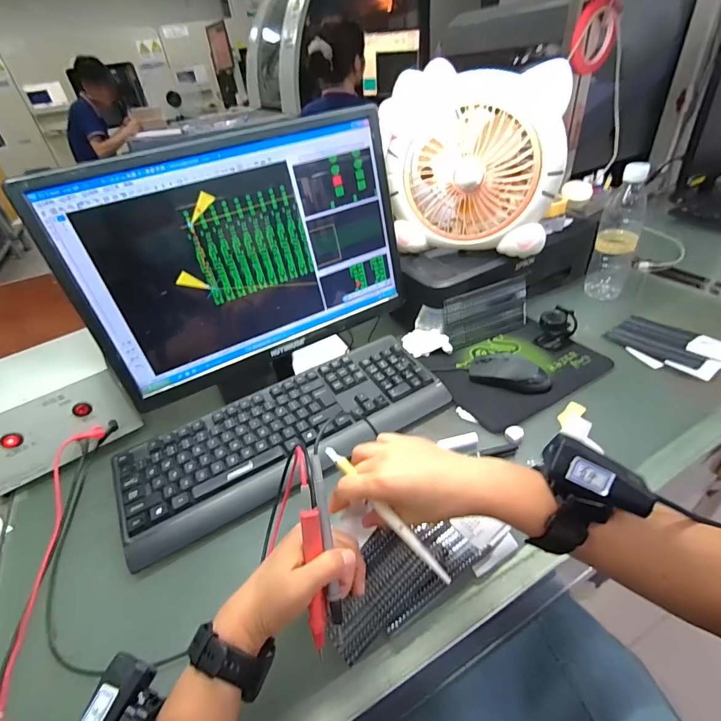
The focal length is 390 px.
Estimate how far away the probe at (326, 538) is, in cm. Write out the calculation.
Edges: (316, 453), (337, 625)
Physical size parallel to the image plane ≈ 14.3 cm
Size in pixels = √((337 - 316)² + (625 - 453)²) = 173 px
Depth = focal length × physical size / size in pixels = 390 × 14.3 / 173 = 32.2 cm
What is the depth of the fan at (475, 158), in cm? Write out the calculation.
Edges: (444, 58), (444, 248)
Physical size parallel to the image plane ≈ 29.9 cm
Size in pixels = 248 - 58 = 190 px
Depth = focal length × physical size / size in pixels = 390 × 29.9 / 190 = 61.4 cm
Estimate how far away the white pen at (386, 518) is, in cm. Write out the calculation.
Edges: (326, 448), (450, 583)
Physical size parallel to the image plane ≈ 16.1 cm
Size in pixels = √((450 - 326)² + (583 - 448)²) = 183 px
Depth = focal length × physical size / size in pixels = 390 × 16.1 / 183 = 34.3 cm
